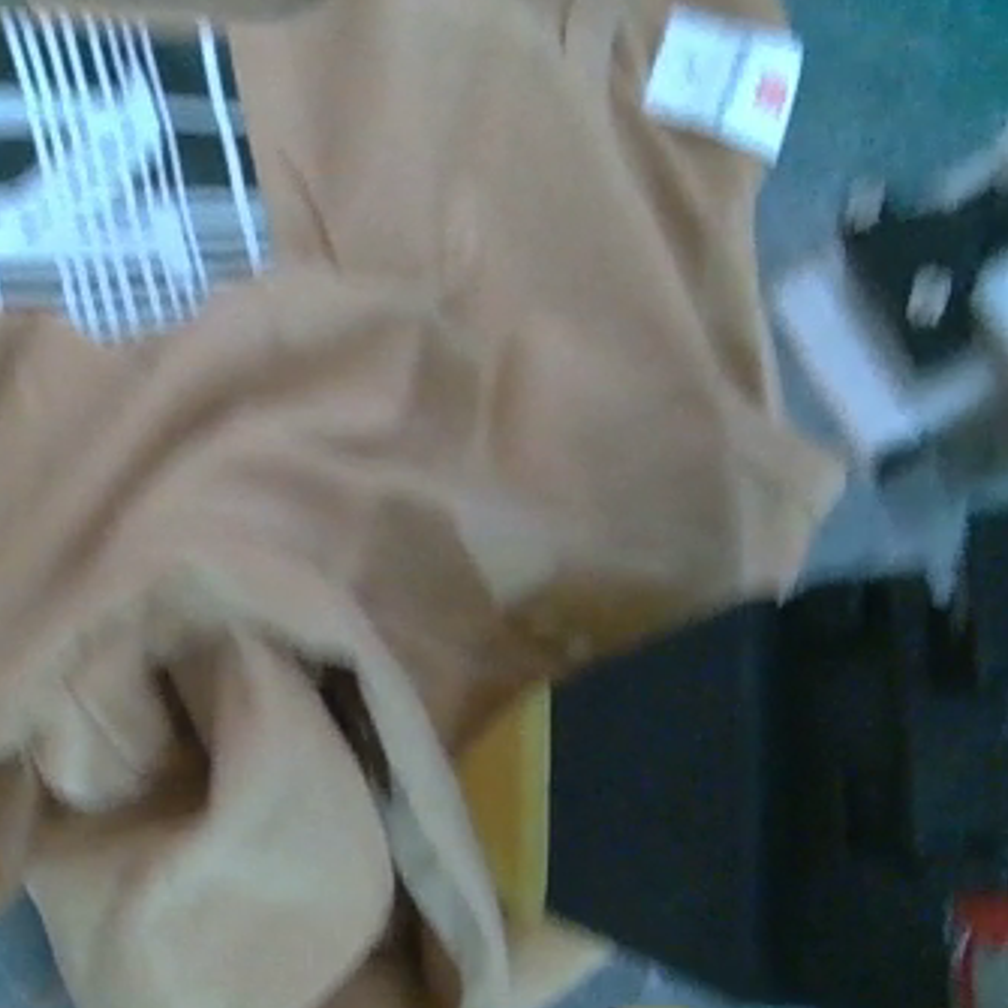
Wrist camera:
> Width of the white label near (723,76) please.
Approximately 3.6 centimeters
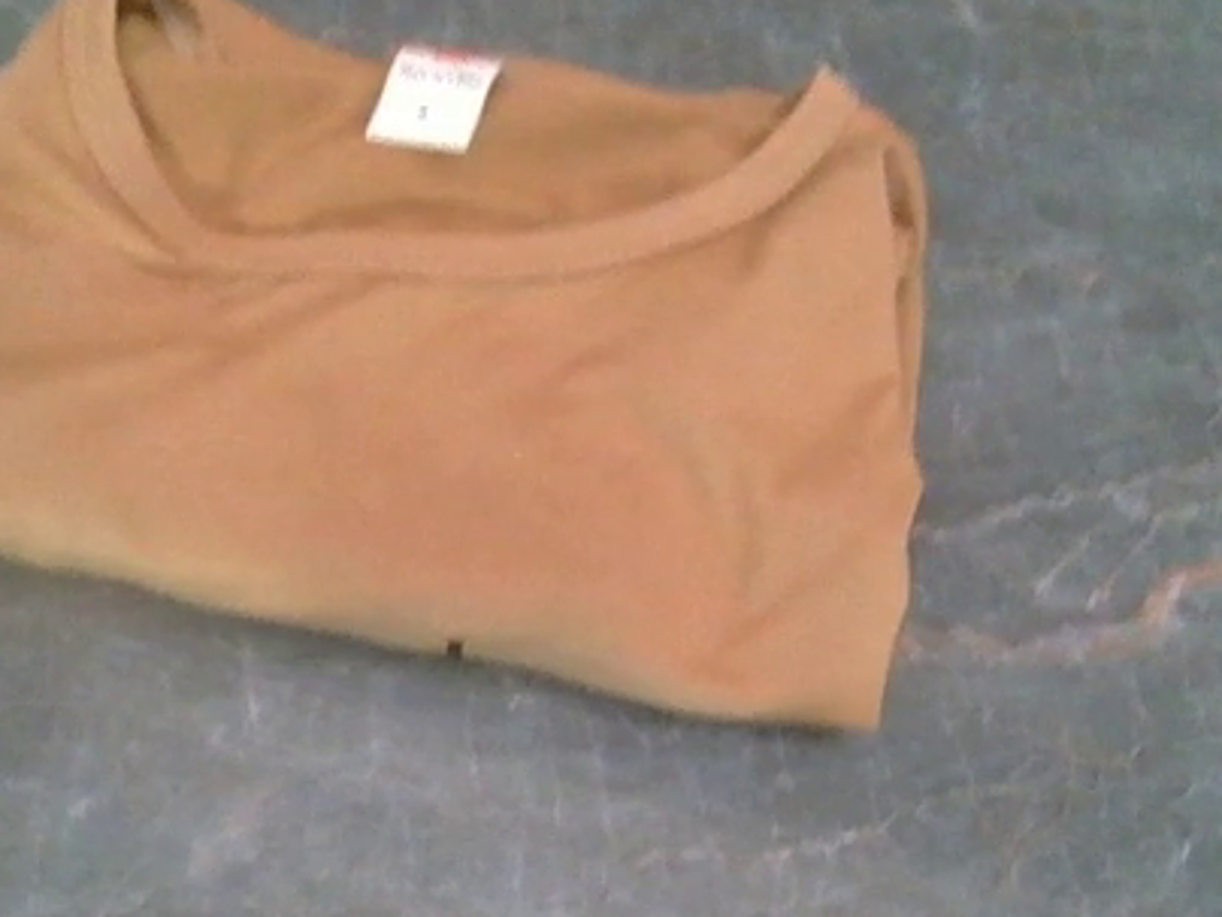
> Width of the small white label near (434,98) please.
Approximately 2.4 centimeters
